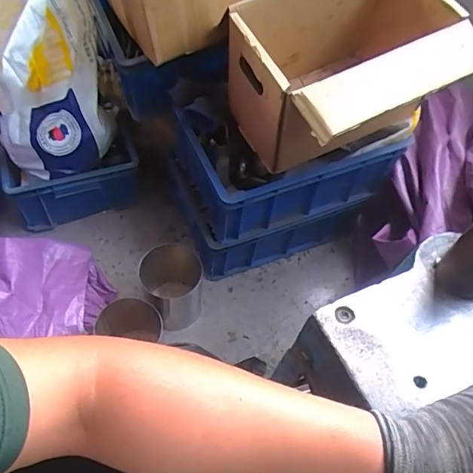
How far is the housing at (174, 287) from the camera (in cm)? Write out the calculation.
Edges: (170, 243), (170, 331)
Actual size ≈ 18.3 cm
Size in pixels = 331 − 243 = 88 px
Focal length ≈ 440 px
Depth = focal length × actual size ÷ size in pixels = 440 × 18.3 ÷ 88 = 91.5 cm
